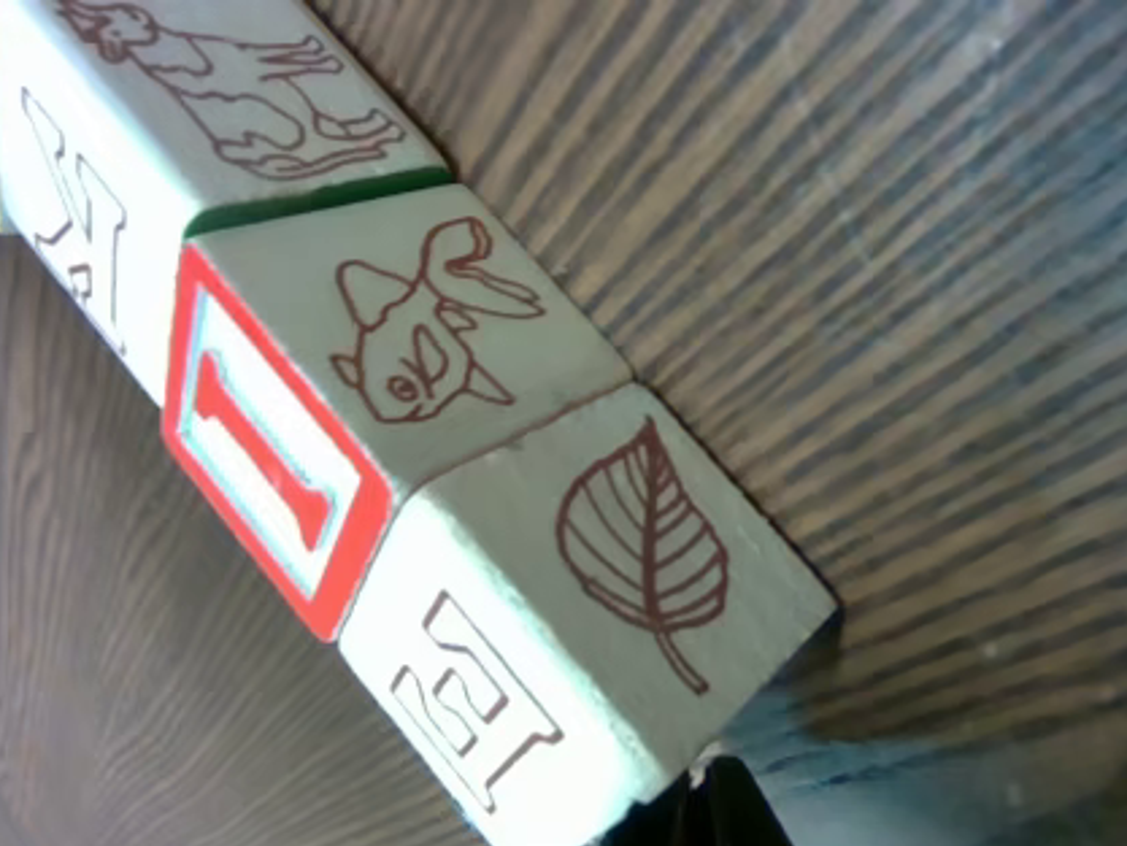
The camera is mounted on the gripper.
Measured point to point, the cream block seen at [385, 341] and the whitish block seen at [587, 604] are 3.1 centimetres apart.
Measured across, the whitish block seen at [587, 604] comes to 4.2 centimetres.
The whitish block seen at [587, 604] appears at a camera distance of 7.5 centimetres.
